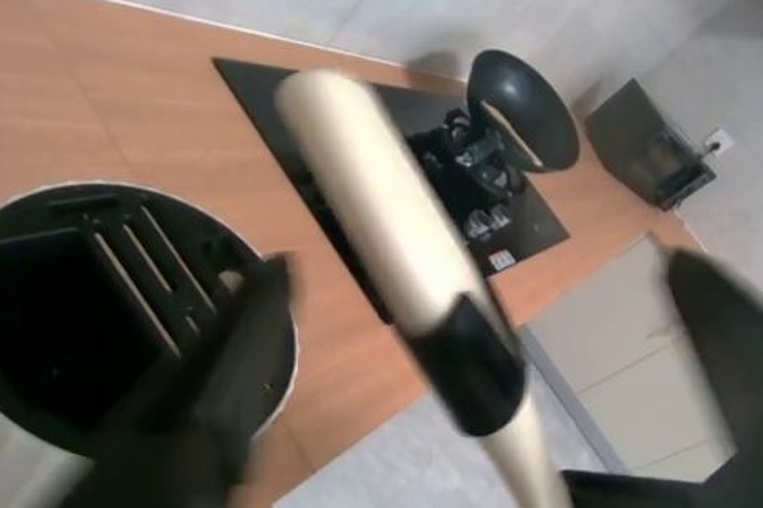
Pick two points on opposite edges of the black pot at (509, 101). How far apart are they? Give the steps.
Real size ≈ 25.6 cm
Edge pixels: (474, 65), (571, 166)
Size in pixels = √((571 - 474)² + (166 - 65)²) = 140 px
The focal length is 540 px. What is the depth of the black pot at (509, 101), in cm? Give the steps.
Distance from the camera = focal length · real size / size in pixels = 540 · 25.6 / 140 = 98.7 cm
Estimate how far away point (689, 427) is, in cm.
186.8
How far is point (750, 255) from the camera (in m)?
1.666
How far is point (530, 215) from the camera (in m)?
1.027
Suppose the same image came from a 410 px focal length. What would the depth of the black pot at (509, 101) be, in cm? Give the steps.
Distance from the camera = focal length · real size / size in pixels = 410 · 25.6 / 140 = 75.0 cm
